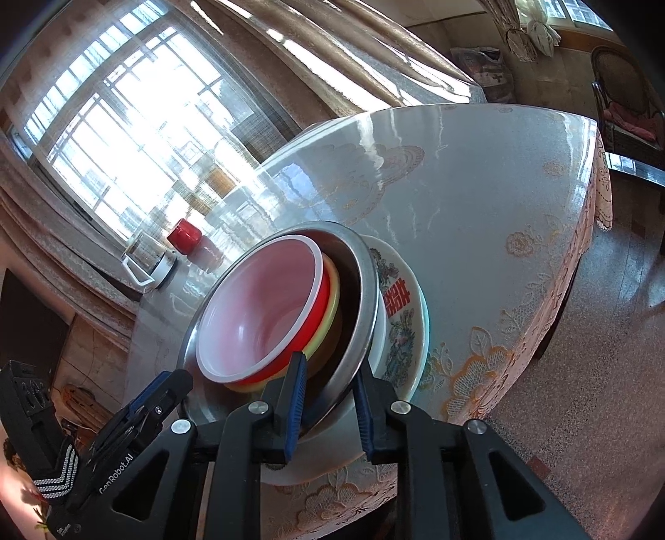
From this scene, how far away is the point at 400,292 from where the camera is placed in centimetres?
15.1

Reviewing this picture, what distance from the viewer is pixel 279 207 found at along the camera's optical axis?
45.7cm

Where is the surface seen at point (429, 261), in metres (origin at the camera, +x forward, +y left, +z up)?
(0.199, -0.086, 0.024)

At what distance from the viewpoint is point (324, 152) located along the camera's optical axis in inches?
20.75

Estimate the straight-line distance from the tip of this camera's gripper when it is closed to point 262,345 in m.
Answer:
0.07

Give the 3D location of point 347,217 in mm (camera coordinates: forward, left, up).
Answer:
(306, -26, 89)

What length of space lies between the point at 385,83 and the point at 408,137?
791 millimetres

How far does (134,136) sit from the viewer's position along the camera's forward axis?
813 millimetres

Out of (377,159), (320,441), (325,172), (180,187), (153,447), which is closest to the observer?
(153,447)

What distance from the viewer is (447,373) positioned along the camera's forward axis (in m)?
0.14

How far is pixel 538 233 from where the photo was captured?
14.9 cm

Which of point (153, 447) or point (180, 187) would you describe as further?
point (180, 187)

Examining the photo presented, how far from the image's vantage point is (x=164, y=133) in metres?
0.86

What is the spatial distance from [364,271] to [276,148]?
1218 mm

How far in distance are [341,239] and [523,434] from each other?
0.94 metres

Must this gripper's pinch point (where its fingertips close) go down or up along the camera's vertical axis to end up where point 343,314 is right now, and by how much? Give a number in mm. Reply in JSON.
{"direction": "up", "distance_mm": 23}

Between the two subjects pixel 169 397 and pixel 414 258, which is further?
pixel 414 258

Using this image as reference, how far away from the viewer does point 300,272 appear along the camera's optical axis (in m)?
0.18

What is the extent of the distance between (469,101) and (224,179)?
137.5 centimetres

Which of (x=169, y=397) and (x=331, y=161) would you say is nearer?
(x=169, y=397)

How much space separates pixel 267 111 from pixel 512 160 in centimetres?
116.1

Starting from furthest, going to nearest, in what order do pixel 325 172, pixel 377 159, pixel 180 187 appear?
pixel 180 187, pixel 325 172, pixel 377 159

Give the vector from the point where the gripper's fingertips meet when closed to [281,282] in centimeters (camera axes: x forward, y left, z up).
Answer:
(6.0, 3.5, 4.2)

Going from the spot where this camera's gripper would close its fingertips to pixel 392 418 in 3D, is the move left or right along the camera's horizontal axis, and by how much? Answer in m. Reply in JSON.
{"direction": "right", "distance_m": 0.020}

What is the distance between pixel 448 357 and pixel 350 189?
0.906 feet

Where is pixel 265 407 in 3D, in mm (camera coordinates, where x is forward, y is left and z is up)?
(78, 21, -40)

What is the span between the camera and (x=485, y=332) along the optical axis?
0.463 ft
